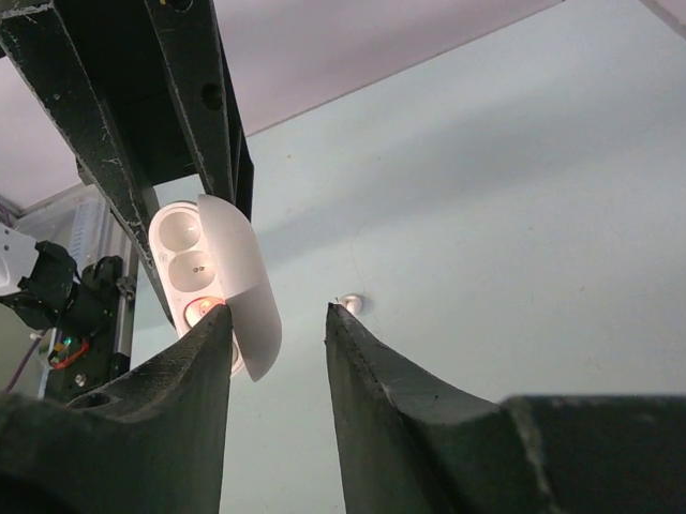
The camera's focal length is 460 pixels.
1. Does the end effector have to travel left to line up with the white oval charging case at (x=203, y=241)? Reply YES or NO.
YES
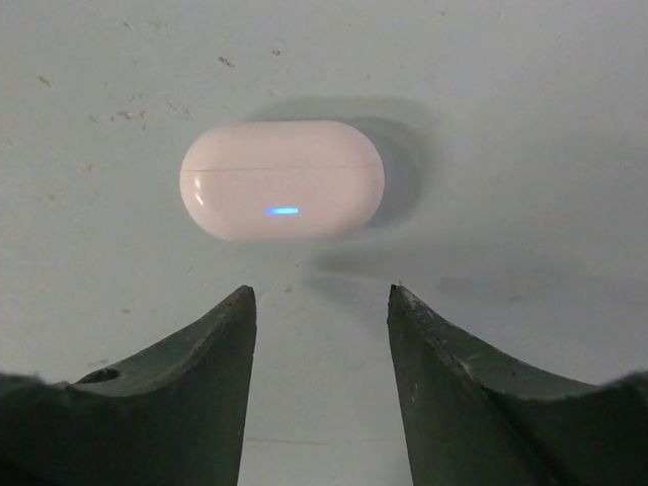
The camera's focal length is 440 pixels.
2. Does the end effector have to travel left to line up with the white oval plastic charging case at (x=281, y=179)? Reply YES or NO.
YES
